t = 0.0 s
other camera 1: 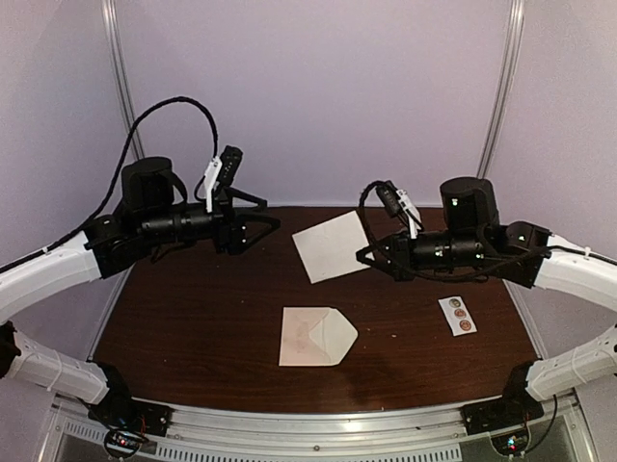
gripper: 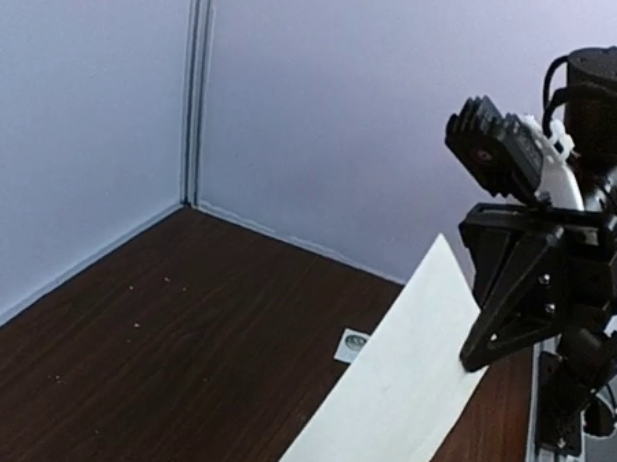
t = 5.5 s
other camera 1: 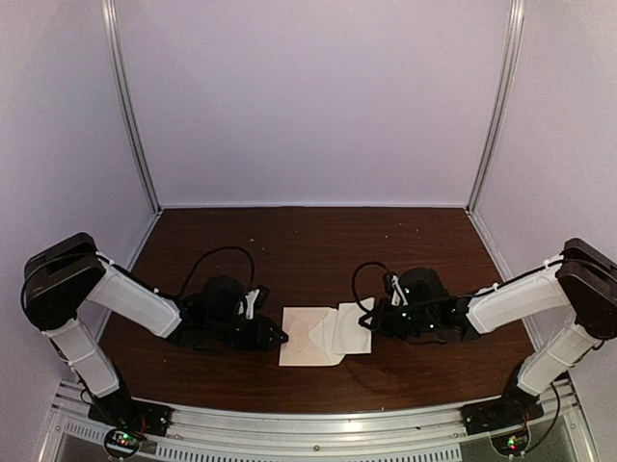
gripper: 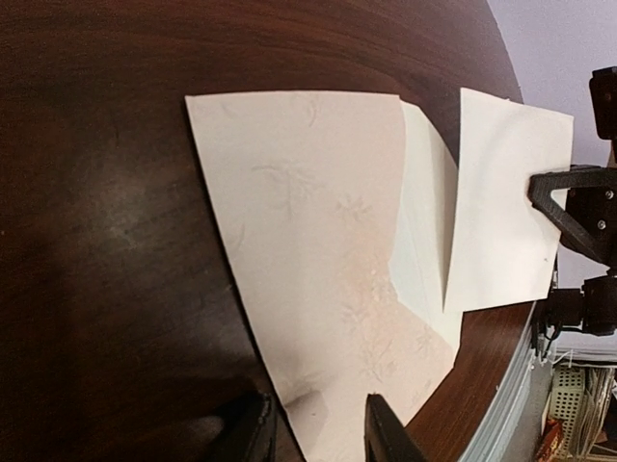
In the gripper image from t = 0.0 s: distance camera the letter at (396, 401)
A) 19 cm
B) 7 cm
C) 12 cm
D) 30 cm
A

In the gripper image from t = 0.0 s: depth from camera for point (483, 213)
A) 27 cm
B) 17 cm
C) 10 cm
A

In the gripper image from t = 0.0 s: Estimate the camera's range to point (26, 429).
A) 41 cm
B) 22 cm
A

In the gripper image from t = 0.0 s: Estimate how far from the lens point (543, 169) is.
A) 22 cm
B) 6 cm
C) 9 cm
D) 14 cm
A

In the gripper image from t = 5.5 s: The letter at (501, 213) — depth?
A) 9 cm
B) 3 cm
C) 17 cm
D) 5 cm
C

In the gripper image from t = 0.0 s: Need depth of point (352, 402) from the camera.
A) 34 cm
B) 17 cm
B

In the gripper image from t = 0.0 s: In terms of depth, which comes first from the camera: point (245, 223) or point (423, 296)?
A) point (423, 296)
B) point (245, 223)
A

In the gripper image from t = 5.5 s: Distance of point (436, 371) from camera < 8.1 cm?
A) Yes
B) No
B

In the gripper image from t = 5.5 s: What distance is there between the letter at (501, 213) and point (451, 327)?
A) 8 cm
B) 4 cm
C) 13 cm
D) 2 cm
A

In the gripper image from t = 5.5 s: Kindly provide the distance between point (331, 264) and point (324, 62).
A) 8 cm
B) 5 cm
A

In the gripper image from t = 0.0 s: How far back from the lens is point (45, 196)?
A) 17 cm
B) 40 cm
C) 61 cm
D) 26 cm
C

